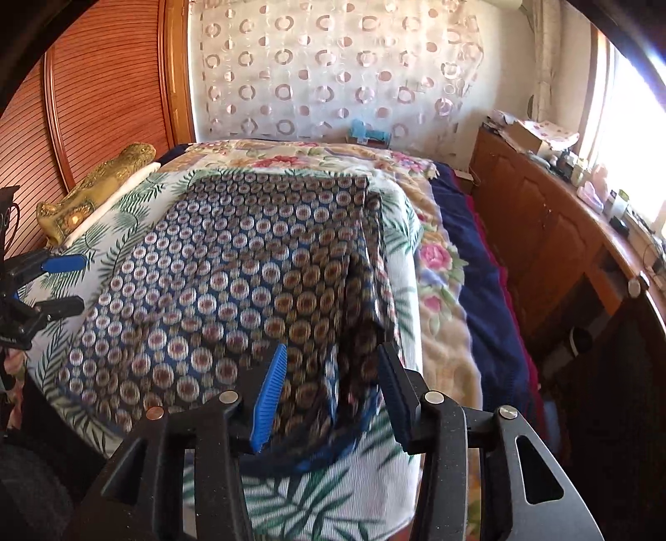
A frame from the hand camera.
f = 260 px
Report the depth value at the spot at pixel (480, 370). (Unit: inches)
Roughly 17.5 in from the viewpoint.
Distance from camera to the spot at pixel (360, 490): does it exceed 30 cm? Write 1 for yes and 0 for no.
0
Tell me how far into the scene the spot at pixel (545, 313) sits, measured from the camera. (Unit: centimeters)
Looks like 87.1 cm.
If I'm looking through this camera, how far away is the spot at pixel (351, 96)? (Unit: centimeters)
The camera is 153.0 cm from the spot at pixel (351, 96).
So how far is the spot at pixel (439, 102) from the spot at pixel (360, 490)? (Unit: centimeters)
approx 208.2 cm
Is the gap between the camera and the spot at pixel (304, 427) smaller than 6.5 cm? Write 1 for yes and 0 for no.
0
